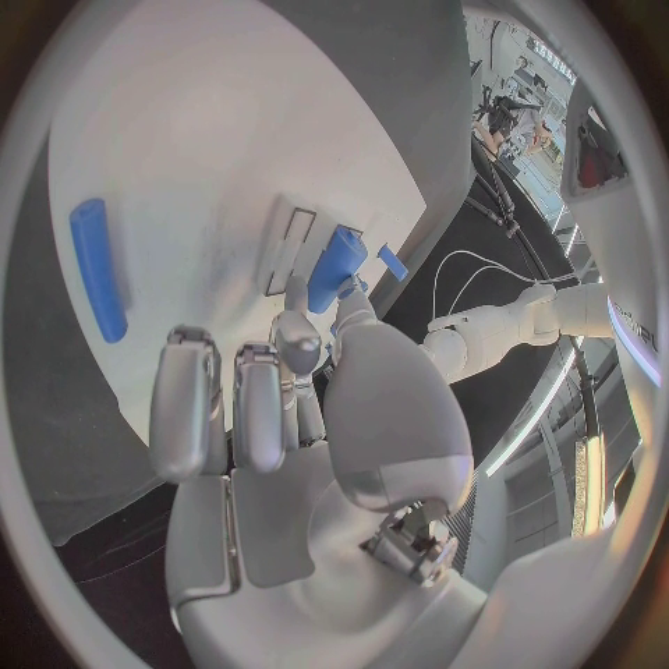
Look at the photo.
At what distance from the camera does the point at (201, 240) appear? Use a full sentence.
From the lens, the point at (201, 240) is about 7.6cm away.

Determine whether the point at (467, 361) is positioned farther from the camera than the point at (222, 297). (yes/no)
yes

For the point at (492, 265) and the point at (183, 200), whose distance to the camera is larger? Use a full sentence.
Between the point at (492, 265) and the point at (183, 200), the more distant from the lens is the point at (492, 265).

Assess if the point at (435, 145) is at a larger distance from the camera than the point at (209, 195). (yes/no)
yes

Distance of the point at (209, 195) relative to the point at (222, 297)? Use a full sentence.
From the point at (222, 297) to the point at (209, 195) it is 5.7cm.

